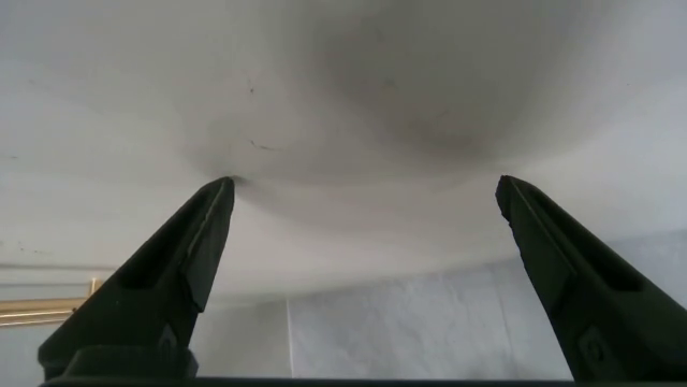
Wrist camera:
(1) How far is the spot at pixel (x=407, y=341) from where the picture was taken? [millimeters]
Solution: 725
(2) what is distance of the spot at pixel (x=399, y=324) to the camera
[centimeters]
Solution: 74
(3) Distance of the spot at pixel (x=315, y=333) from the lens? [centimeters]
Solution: 87
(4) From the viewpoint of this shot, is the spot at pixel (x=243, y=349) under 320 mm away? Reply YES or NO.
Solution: NO
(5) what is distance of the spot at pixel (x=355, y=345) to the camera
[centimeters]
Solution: 81
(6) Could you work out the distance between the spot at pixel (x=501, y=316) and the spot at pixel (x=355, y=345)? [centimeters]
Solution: 34
